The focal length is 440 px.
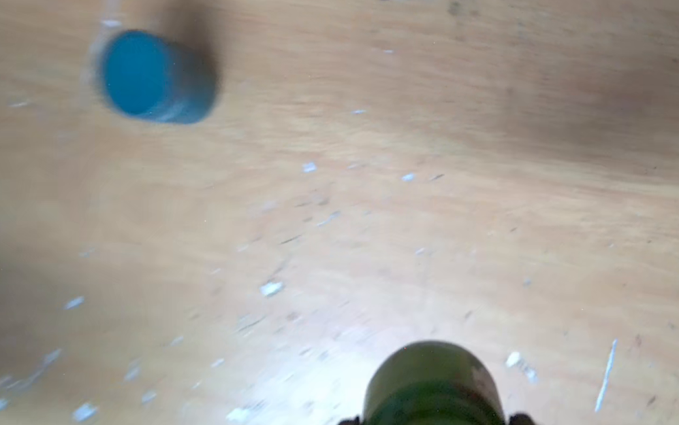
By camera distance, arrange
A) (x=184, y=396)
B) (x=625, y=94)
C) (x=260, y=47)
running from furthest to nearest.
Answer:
(x=184, y=396)
(x=260, y=47)
(x=625, y=94)

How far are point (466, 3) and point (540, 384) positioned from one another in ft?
0.536

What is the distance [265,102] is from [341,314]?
99 millimetres

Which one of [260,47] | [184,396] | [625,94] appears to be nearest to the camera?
[625,94]

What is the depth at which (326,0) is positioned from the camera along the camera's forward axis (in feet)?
0.655

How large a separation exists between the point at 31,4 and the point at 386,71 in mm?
177

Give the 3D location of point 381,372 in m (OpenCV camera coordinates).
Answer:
(0.010, 0.033, 0.099)

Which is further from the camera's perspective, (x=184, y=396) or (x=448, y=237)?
(x=184, y=396)

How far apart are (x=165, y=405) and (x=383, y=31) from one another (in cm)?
20.0

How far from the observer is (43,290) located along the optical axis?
25.4 cm

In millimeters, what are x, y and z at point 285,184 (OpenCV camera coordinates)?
(-23, -13, 213)

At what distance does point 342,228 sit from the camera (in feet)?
0.682

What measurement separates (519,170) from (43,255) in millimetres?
237

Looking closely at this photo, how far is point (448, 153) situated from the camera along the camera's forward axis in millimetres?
191

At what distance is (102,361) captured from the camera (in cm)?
24.9

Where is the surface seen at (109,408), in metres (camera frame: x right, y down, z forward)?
(-0.112, 0.091, 0.251)

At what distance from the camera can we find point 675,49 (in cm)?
16.1

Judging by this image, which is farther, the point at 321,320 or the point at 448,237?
the point at 321,320

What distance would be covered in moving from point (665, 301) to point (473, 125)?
0.111 meters

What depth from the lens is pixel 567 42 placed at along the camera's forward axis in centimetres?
17.3

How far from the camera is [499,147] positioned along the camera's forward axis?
185 millimetres

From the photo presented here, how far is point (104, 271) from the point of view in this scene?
0.243 m
